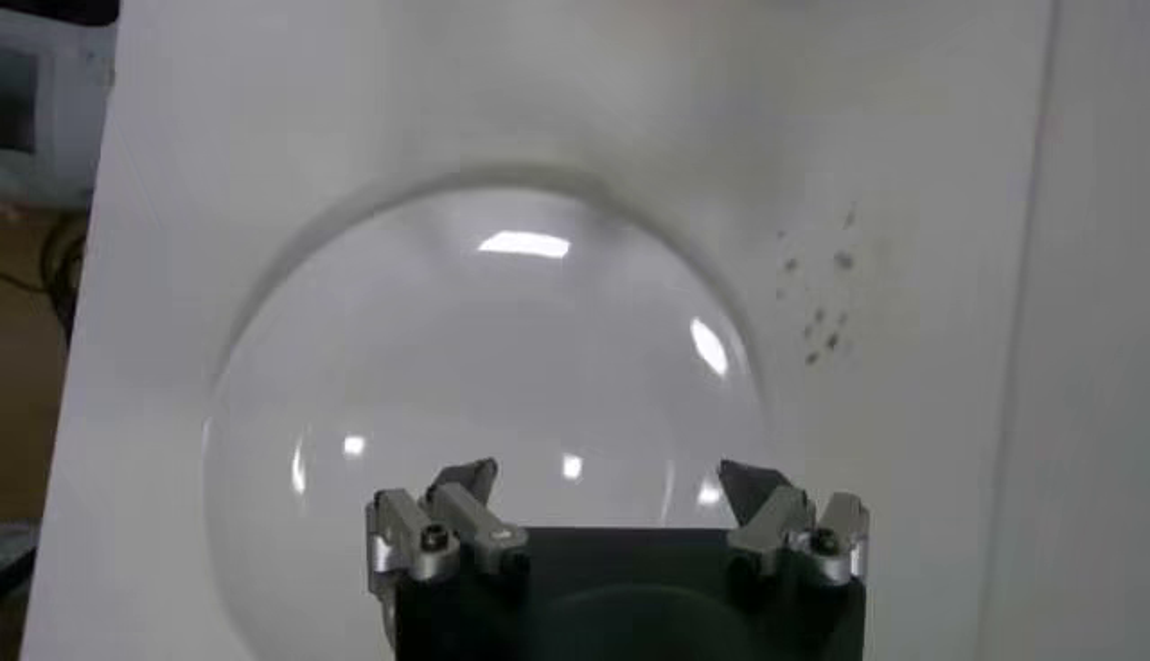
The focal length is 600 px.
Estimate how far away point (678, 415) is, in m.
0.373
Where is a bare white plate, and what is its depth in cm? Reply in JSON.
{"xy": [484, 379], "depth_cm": 34.8}
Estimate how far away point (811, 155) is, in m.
0.398
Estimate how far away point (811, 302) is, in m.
0.400
